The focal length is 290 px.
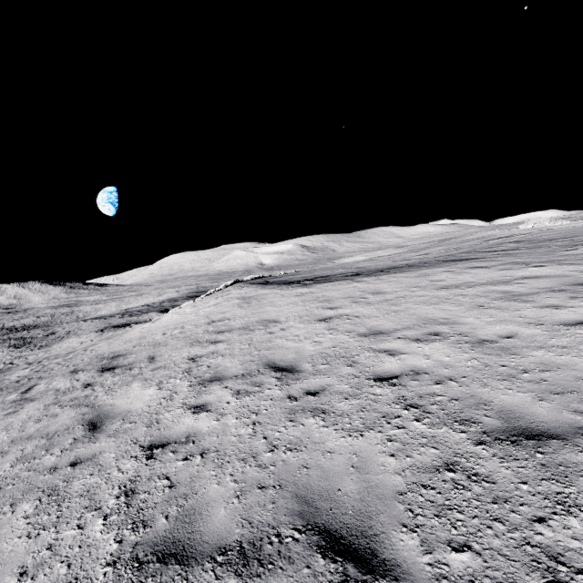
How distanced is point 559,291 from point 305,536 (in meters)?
8.78

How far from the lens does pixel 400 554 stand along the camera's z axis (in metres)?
2.45

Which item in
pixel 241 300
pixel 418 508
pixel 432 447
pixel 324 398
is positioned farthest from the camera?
pixel 241 300

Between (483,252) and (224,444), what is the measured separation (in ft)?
52.6

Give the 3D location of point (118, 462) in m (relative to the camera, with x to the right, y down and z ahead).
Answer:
(-2.73, 2.70, 4.61)

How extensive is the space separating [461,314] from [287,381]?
15.9ft

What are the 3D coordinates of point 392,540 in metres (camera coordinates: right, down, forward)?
(0.89, 2.20, 2.57)

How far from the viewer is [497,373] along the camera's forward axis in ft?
15.6

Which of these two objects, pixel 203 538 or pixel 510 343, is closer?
pixel 203 538

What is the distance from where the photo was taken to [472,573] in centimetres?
221

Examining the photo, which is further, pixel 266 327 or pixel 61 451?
pixel 266 327

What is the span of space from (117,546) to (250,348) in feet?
18.2

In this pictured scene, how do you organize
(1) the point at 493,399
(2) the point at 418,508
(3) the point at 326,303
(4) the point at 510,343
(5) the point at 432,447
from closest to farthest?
(2) the point at 418,508
(5) the point at 432,447
(1) the point at 493,399
(4) the point at 510,343
(3) the point at 326,303

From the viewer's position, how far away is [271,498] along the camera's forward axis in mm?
3271

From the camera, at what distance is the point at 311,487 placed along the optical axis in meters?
3.32

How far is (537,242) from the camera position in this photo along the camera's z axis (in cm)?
1474

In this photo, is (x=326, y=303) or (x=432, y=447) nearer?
(x=432, y=447)

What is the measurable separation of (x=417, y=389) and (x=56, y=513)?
17.6 feet

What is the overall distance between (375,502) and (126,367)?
9612 mm

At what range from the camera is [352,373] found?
5.77 metres

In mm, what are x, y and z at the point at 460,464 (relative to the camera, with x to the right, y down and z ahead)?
(1860, 1900, 3209)

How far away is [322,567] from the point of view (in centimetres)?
246

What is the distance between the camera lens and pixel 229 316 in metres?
12.8
